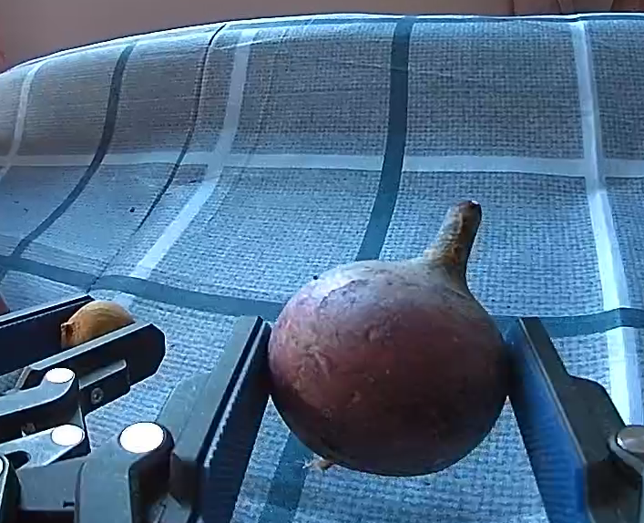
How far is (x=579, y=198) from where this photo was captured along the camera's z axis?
24.6cm

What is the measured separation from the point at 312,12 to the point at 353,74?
130.5 cm

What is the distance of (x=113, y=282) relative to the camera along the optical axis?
0.26m

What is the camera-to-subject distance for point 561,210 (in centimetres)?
24.3

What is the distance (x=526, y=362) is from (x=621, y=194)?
18.2cm

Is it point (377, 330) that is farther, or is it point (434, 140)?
point (434, 140)

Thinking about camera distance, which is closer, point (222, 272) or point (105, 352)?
point (105, 352)

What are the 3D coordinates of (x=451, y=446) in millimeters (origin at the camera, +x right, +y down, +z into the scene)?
(23, 35, 98)

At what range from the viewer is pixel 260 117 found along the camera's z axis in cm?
32.4

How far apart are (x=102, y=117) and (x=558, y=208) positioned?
307mm

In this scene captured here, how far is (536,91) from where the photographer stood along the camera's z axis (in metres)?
0.27

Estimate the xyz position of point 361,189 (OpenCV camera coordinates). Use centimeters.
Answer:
(2.0, -3.6, 28.0)

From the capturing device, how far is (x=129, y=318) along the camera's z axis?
0.583 ft

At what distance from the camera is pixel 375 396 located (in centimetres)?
9.5

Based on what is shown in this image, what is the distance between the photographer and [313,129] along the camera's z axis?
1.016 ft

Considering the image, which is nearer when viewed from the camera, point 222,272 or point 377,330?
point 377,330

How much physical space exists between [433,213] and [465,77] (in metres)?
0.08

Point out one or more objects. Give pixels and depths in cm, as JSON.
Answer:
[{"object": "small fruit", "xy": [95, 319], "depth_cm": 17.1}, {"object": "purple radish", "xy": [389, 369], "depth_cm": 9.5}]
